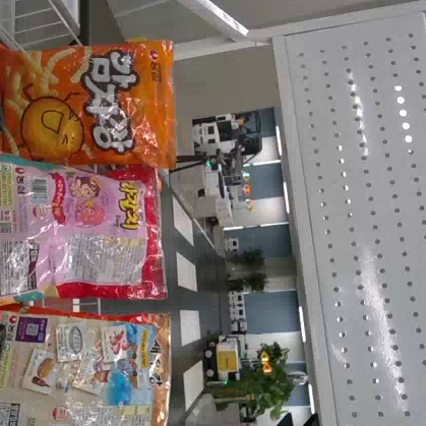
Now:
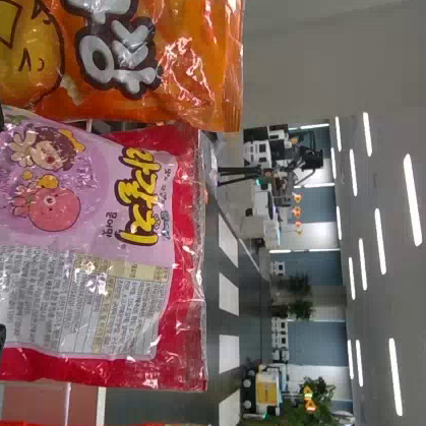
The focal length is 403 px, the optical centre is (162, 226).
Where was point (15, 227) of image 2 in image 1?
[77, 225]
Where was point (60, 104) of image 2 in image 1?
[81, 158]
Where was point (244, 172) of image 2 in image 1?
[194, 159]
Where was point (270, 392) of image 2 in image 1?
[230, 360]
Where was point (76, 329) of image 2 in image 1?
[104, 271]
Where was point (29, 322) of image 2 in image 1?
[82, 269]
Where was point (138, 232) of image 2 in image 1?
[130, 223]
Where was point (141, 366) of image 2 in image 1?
[135, 288]
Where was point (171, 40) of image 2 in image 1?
[138, 124]
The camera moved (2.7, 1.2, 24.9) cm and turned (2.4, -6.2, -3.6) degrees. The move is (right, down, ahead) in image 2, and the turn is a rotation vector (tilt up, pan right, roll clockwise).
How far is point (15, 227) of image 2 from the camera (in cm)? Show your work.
In image 1: (77, 225)
Lens distortion: small
With the camera's turn undone = (77, 225) rotated by (-2.4, 6.2, 3.6) degrees = (121, 238)
Parallax in x = 121 - 15 = 106 px
Pixels from centre = 121 - 162 = -41 px
Depth = (focal length * move right - pixels from centre * move ahead) / parallax = (403 * 2.7 - (-41) * 24.9) / 106 = (1088.1 - (-1020.9)) / 106 = 2109 / 106 = 19.9 cm
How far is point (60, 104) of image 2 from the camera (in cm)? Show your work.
In image 1: (81, 158)
Lens distortion: small
With the camera's turn undone = (81, 158) rotated by (-2.4, 6.2, 3.6) degrees = (130, 173)
Parallax in x = 130 - 60 = 70 px
Pixels from centre = 130 - 162 = -32 px
Depth = (focal length * move right - pixels from centre * move ahead) / parallax = (403 * 2.7 - (-32) * 24.9) / 70 = (1088.1 - (-796.8)) / 70 = 1884.9 / 70 = 26.9 cm
